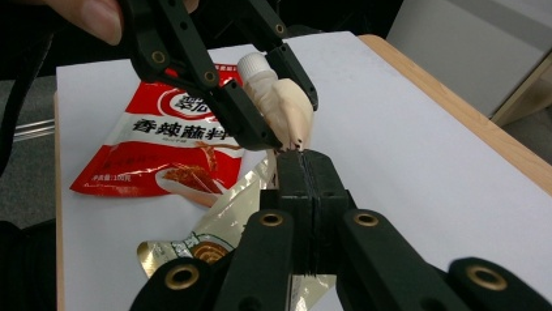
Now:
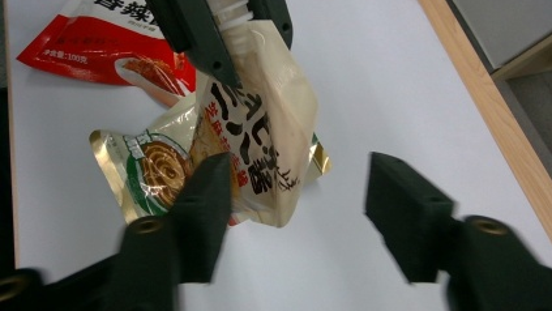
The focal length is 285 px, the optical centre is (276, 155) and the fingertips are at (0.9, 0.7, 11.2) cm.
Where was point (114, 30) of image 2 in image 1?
[151, 148]
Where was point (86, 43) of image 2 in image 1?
[129, 163]
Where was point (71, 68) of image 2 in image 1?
[117, 188]
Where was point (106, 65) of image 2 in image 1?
[148, 179]
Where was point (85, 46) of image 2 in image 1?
[128, 166]
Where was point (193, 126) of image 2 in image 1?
[236, 220]
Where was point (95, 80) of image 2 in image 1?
[139, 194]
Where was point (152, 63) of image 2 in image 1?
[189, 169]
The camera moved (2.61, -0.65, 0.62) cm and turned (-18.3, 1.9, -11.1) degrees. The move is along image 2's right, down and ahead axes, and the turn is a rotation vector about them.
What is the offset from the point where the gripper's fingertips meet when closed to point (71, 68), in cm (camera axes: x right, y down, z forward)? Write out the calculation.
Same point in image 1: (117, 188)
Lens distortion: small
Corrected for the turn = (117, 188) rotated by (18.3, -1.9, 11.1) degrees = (104, 62)
Disparity in x = 104 - 71 = 33 px
Pixels from centre = 104 - 276 = -172 px
Depth = (focal length * move right - pixels from centre * move ahead) / disparity = (285 * 2.61 - (-172) * 0.62) / 33 = (743.85 - (-106.64)) / 33 = 850.49 / 33 = 25.8 cm
Right of the camera: about -18.8 cm
Down from the camera: about -7.9 cm
From the fingertips = (right, down, depth) - fingertips = (-18.8, -7.9, 25.8) - (0.9, 0.7, 11.2) = (-19.7, -8.6, 14.6) cm
If I closed now, would that point be between the fingertips? no
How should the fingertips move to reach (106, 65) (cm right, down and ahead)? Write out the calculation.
Same point in image 1: (148, 179)
Lens distortion: small
Corrected for the turn = (148, 179) rotated by (18.3, -1.9, 11.1) degrees = (138, 59)
Disparity in x = 138 - 106 = 32 px
Pixels from centre = 138 - 276 = -138 px
Depth = (focal length * move right - pixels from centre * move ahead) / disparity = (285 * 2.61 - (-138) * 0.62) / 32 = (743.85 - (-85.56)) / 32 = 829.41 / 32 = 25.9 cm
Right of the camera: about -15.6 cm
Down from the camera: about -8.2 cm
From the fingertips = (right, down, depth) - fingertips = (-15.6, -8.2, 25.9) - (0.9, 0.7, 11.2) = (-16.5, -8.9, 14.7) cm
If I closed now, would that point be between the fingertips? no
